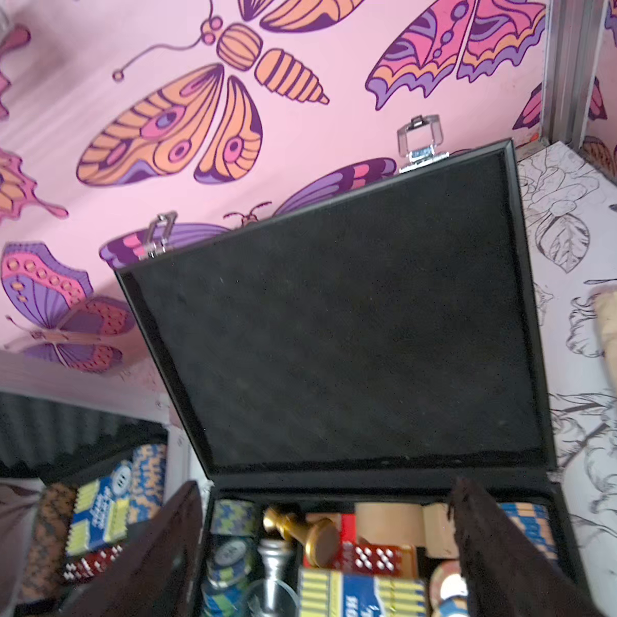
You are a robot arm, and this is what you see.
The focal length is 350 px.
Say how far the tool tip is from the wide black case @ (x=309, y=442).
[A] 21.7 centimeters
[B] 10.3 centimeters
[A] 21.7 centimeters
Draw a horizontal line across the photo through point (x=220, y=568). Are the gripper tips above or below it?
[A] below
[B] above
[B] above
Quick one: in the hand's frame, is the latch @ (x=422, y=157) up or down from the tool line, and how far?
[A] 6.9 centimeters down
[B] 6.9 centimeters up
[B] 6.9 centimeters up
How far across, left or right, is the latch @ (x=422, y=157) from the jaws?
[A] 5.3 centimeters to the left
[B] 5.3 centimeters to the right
[B] 5.3 centimeters to the right
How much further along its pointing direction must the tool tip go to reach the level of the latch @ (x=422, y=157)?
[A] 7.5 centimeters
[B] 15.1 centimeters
[B] 15.1 centimeters
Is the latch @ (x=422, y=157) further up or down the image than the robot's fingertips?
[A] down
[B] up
[B] up
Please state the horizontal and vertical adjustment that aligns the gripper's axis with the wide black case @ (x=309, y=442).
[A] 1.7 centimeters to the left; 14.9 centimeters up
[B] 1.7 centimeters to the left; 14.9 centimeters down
[B] 1.7 centimeters to the left; 14.9 centimeters down
